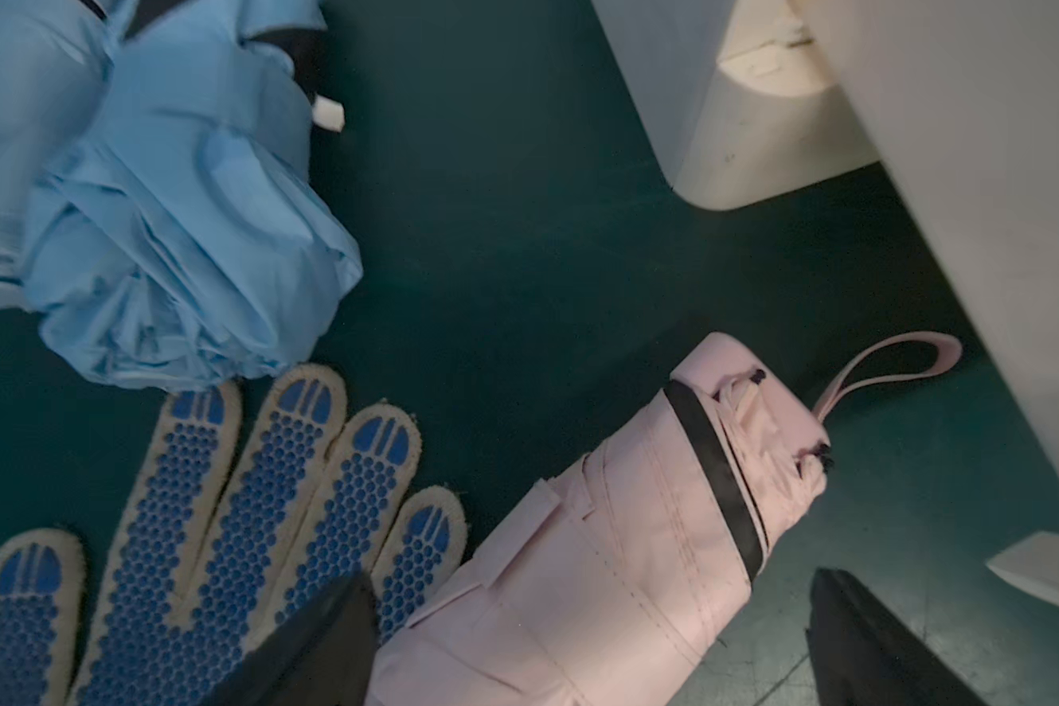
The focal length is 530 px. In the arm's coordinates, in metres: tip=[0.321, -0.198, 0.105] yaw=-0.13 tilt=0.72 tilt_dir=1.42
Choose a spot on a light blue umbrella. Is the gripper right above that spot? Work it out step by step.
Light blue umbrella: pixel (193, 261)
Spot straight below the gripper: (586, 526)
Error right in the image ≈ -0.110 m
Error up in the image ≈ 0.068 m
Image right, in the arm's axes = (cos(yaw), sin(yaw)) = (cos(-0.13), sin(-0.13)) = (0.992, -0.130)
Image up, in the arm's axes = (-sin(yaw), cos(yaw)) = (0.130, 0.992)
Move = error right × image right + error up × image up = -0.110 × (0.992, -0.130) + 0.068 × (0.130, 0.992) = (-0.100, 0.082) m
Goal = tip + move = (0.321, -0.198) + (-0.100, 0.082) = (0.221, -0.116) m
Distance to move = √((-0.100)² + 0.082²) = 0.129 m
Lined up (within 0.02 m)? 0.129 ≥ 0.02, so no
